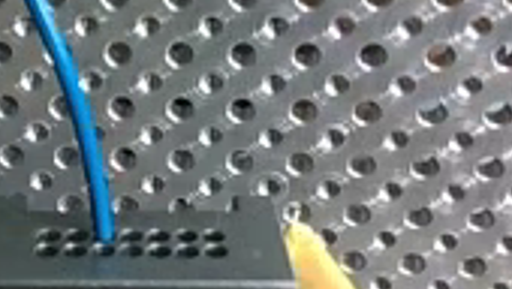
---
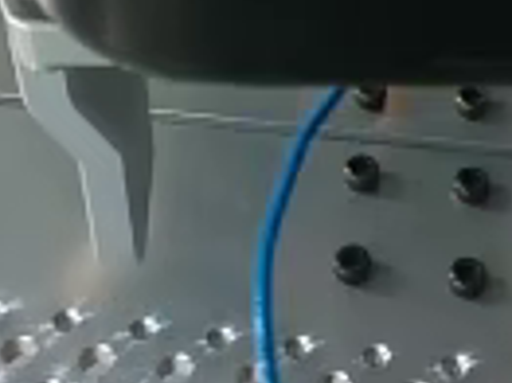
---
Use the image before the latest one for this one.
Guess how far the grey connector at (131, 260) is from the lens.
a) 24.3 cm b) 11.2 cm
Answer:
b
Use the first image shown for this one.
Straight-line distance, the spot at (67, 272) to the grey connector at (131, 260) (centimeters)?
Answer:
0.8 cm
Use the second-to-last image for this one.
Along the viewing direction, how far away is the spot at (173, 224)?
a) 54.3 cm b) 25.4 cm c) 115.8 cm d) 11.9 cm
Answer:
d
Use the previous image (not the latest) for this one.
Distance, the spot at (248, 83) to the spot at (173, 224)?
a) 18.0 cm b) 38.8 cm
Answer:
a
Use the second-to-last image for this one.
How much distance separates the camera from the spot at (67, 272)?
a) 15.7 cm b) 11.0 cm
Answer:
b
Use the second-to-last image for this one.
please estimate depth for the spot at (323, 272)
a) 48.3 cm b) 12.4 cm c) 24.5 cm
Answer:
b
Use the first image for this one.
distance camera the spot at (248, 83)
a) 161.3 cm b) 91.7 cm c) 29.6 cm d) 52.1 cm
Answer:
c
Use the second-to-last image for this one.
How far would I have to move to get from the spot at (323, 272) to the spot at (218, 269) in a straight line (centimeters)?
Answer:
1.8 cm
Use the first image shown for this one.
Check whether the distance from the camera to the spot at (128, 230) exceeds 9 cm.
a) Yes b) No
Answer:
a
